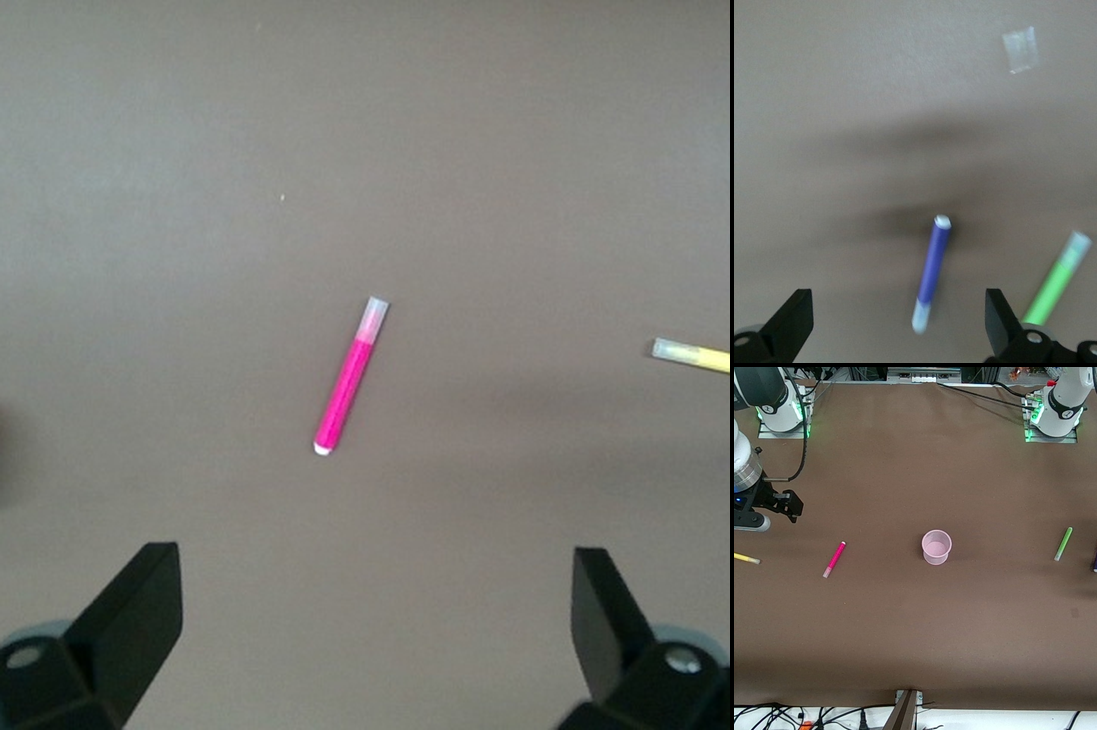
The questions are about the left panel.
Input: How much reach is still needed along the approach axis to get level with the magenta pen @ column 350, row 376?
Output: 37.4 centimeters
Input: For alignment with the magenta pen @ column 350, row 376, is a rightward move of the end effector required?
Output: no
